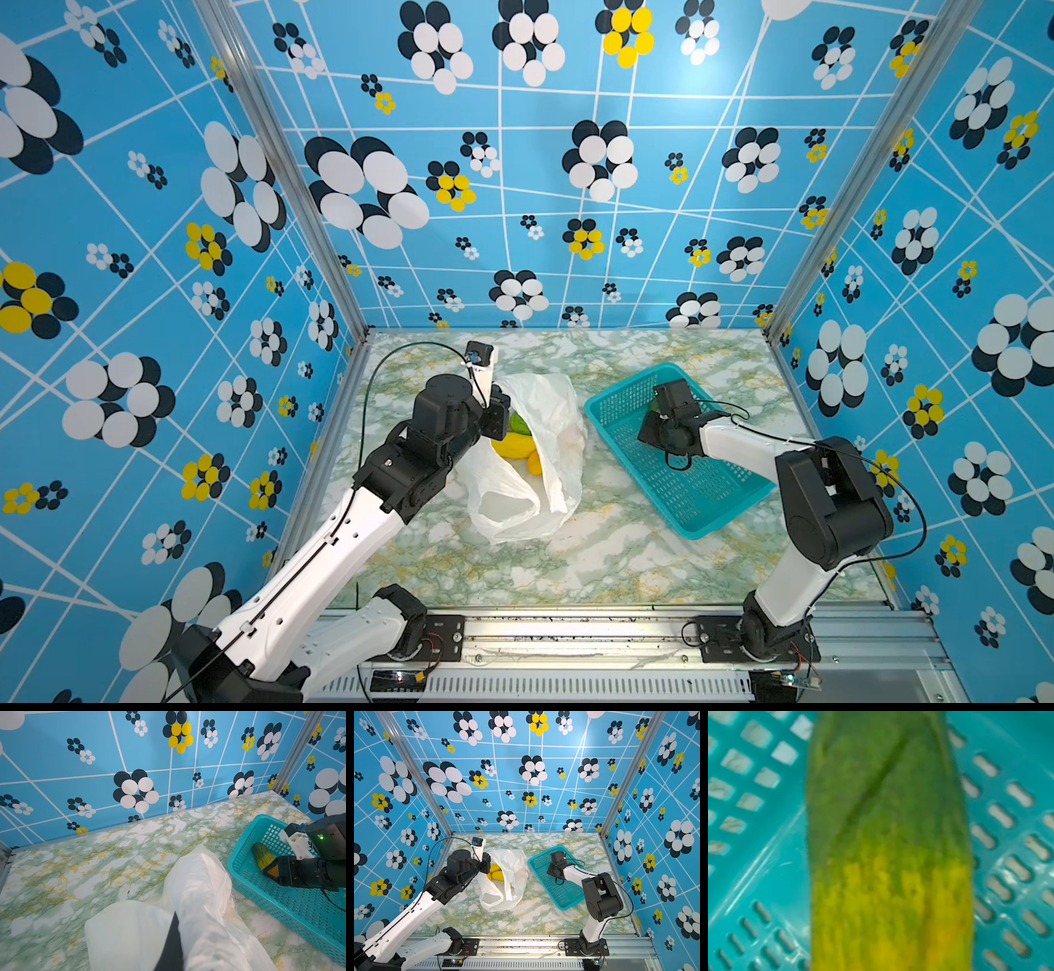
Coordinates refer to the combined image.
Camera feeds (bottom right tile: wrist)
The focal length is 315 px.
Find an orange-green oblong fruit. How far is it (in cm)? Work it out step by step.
Location: (887, 860)
Edge pixels: (812, 892), (972, 887)
Size in the image = √((972 - 812)² + (892 - 887)²) = 160 px
Actual size ≈ 3.6 cm
Depth = focal length × actual size / size in the image = 315 × 3.6 / 160 = 7.1 cm
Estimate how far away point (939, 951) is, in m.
0.067
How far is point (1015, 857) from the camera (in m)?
0.108
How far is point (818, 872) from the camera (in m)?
0.071
